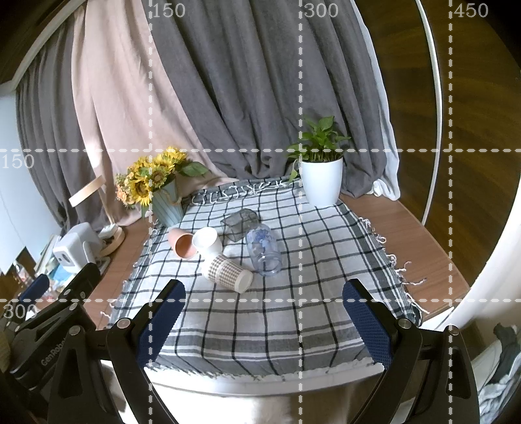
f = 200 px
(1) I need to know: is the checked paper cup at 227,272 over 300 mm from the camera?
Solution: Yes.
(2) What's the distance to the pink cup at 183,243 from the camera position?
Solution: 532 mm.
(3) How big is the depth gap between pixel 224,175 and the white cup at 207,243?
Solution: 333 mm.
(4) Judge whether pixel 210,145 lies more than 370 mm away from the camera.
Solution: Yes.
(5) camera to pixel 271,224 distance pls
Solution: 585 mm.
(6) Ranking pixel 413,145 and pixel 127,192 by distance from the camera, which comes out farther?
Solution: Pixel 127,192.
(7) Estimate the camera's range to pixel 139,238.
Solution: 676 mm.
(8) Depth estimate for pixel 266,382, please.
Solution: 415 mm.
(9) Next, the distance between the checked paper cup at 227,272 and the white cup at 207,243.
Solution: 112 mm.
